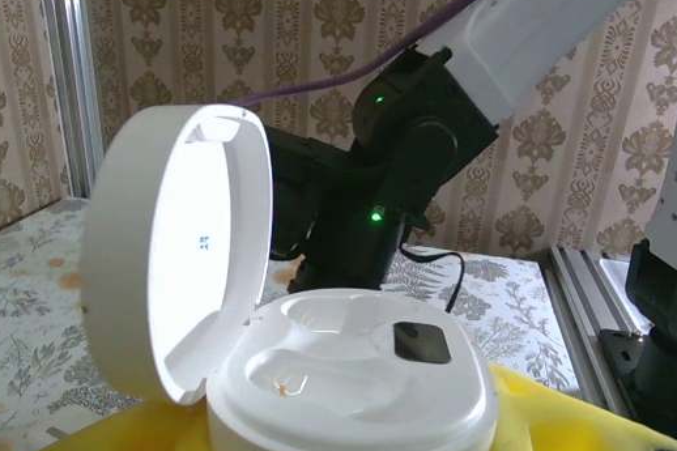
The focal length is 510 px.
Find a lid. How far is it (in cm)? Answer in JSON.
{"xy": [175, 250], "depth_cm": 7.7}
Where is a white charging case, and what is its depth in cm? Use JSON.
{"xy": [352, 399], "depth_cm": 6.4}
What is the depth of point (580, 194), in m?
0.695
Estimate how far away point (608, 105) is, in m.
0.649
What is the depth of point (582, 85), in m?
0.647
